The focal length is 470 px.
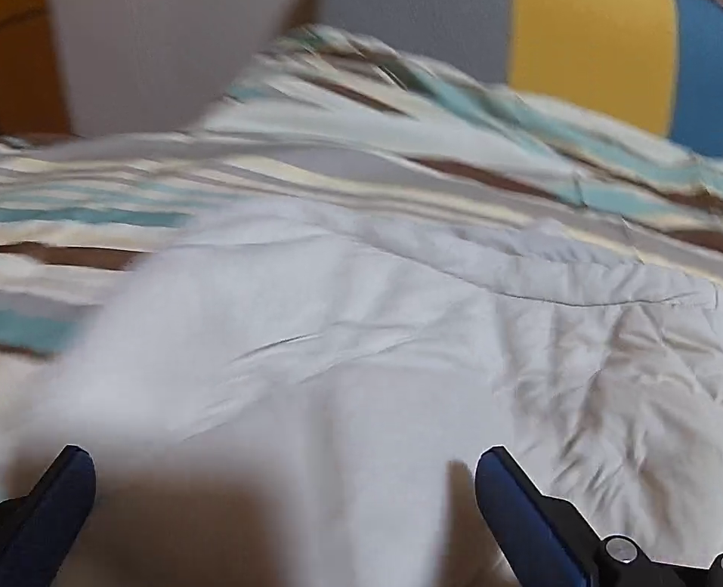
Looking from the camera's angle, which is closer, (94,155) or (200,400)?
(200,400)

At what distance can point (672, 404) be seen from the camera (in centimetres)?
19.7

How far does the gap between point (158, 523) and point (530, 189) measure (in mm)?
426

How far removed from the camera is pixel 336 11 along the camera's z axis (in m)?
0.80

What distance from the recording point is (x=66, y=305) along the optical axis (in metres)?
0.24

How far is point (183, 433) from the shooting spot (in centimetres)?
14.6

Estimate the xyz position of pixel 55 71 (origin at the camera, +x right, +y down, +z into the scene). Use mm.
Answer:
(-973, -772, 1187)

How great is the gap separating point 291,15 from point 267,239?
1134 mm

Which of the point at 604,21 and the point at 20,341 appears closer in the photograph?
the point at 20,341

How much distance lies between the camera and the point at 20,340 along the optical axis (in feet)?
0.69

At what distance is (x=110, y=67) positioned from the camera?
1.23 meters

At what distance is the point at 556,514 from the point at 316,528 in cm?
7.3

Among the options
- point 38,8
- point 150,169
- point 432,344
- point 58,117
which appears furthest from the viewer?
point 58,117

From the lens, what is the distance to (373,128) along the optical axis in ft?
1.61

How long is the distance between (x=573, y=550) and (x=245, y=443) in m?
0.11

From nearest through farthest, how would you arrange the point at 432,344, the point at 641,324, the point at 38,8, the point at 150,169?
the point at 432,344, the point at 641,324, the point at 150,169, the point at 38,8

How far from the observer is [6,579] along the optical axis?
0.05 m

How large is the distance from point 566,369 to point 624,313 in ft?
0.27

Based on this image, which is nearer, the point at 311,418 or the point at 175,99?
the point at 311,418

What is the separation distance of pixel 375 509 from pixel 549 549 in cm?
6.6

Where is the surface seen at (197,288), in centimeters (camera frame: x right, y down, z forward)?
(-6.9, -0.3, 19.0)

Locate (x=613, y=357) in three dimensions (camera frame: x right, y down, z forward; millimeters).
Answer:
(135, 31, 221)

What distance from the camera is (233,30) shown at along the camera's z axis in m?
1.14
